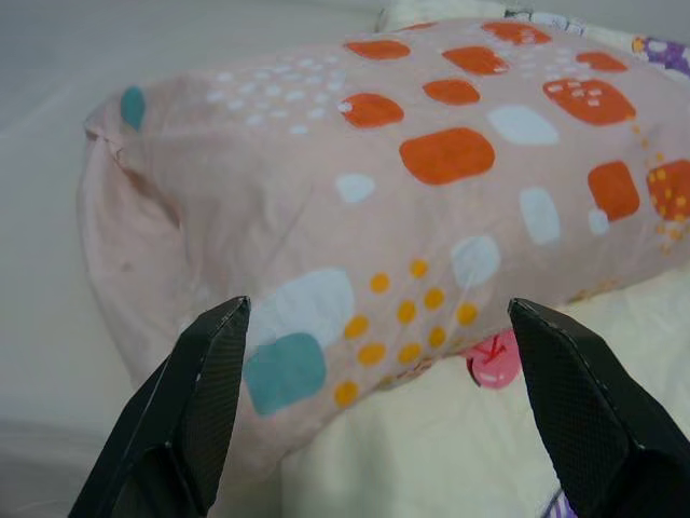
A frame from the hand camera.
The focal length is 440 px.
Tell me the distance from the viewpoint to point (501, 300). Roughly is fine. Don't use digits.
Three hundred ten millimetres
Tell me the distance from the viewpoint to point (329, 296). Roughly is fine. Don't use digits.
Two hundred sixty-five millimetres
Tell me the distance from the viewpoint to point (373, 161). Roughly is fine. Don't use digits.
Three hundred six millimetres
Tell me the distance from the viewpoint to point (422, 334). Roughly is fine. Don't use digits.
Two hundred seventy-eight millimetres
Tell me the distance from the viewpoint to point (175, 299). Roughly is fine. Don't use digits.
Three hundred forty-three millimetres
